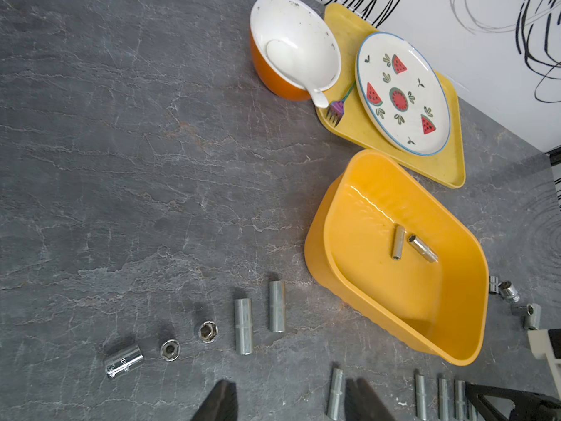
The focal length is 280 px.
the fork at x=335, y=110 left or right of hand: right
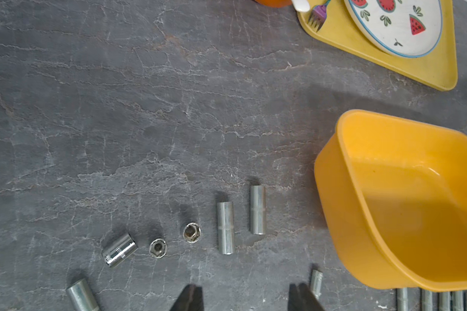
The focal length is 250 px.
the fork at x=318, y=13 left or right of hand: right
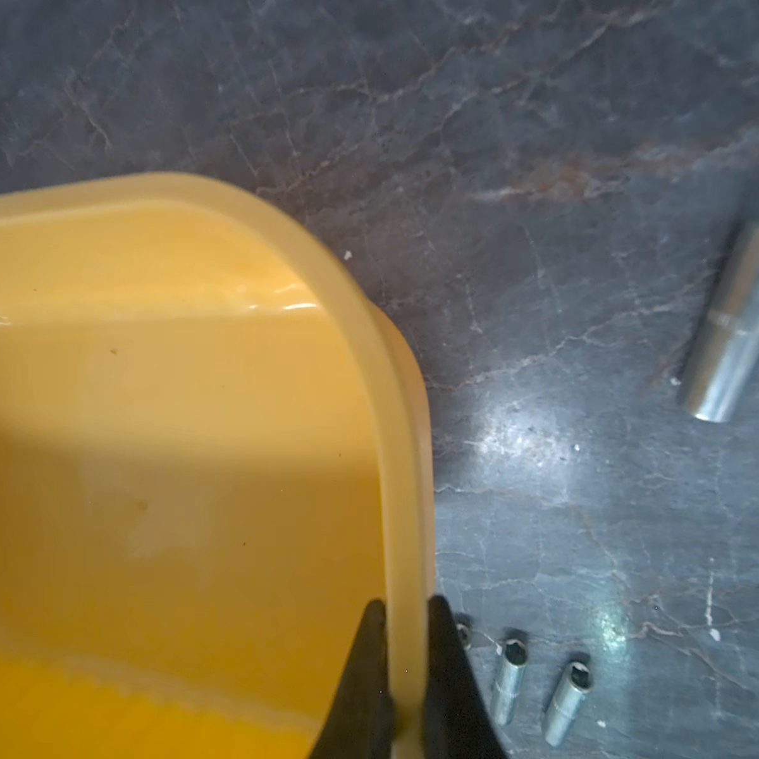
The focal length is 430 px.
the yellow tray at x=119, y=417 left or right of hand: left
